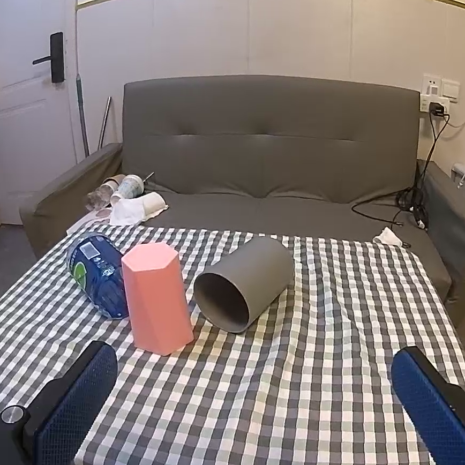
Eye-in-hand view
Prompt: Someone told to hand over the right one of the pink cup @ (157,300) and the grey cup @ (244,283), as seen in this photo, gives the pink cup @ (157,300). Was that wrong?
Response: Yes

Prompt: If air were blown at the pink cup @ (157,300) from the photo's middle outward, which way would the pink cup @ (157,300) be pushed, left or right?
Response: Left

